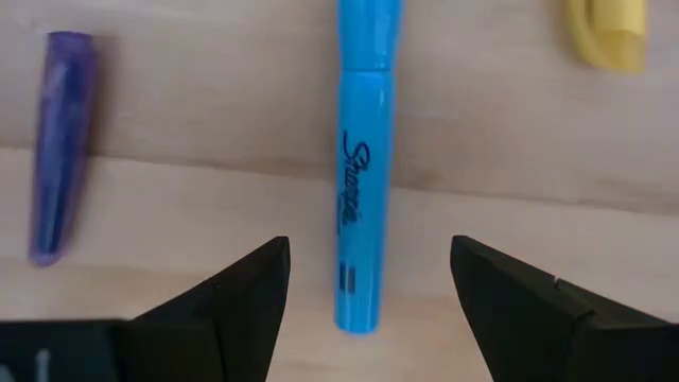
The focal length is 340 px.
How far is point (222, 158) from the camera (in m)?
0.117
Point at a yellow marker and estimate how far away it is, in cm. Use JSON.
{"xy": [607, 33], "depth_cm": 9.5}
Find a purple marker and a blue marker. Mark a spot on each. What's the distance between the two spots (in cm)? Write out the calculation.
Purple marker: at (58, 143), depth ≈ 10.8 cm
Blue marker: at (361, 159), depth ≈ 10.1 cm
Difference in the image plane ≈ 9.6 cm
Depth difference = 10.8 - 10.1 = 0.7 cm
Total distance = √(difference in the image plane² + depth difference²) = √(9.6² + 0.7²) = 9.6 cm
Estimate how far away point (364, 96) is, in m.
0.095
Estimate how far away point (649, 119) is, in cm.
11.3
